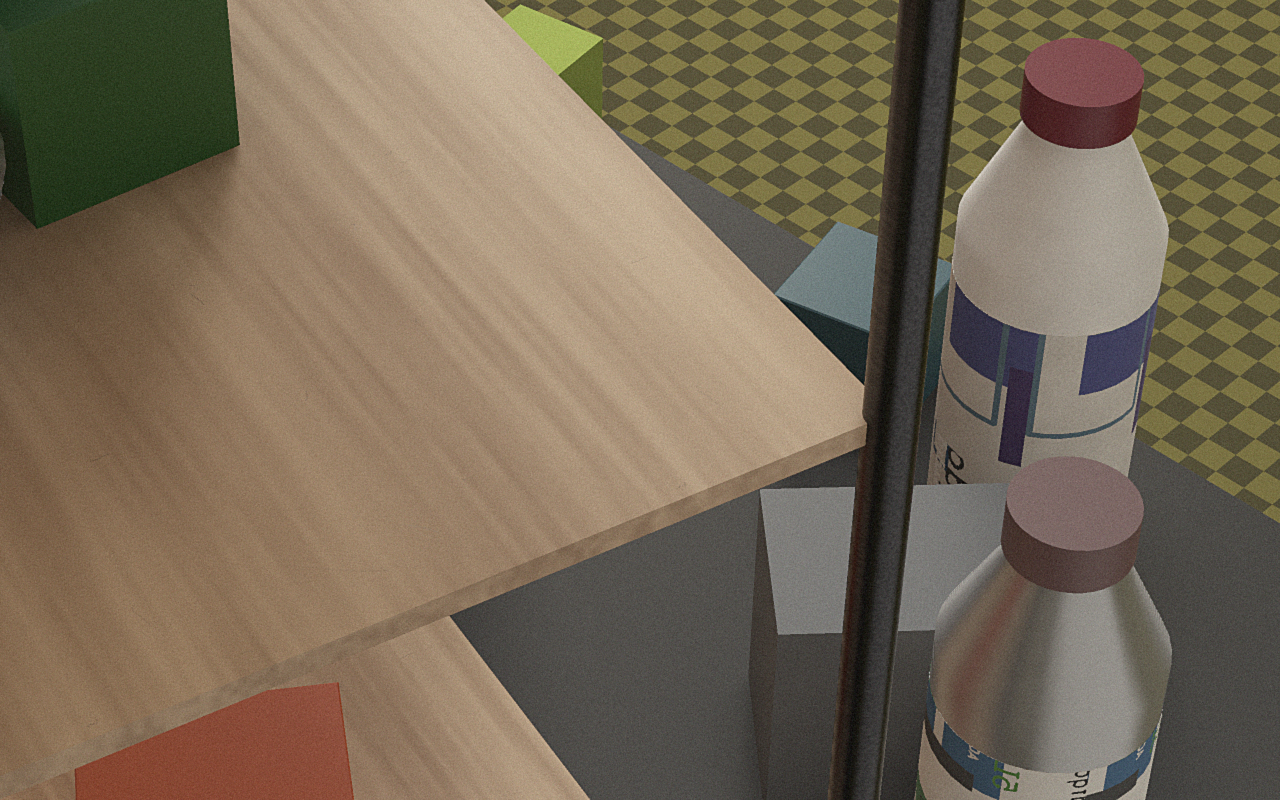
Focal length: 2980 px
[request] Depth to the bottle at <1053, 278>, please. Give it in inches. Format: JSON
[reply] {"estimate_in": 30.0}
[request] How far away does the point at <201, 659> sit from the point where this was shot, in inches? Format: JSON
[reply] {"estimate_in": 19.9}
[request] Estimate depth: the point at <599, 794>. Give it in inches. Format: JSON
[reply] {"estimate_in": 30.6}
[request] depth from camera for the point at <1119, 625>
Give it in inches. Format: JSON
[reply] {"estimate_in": 25.9}
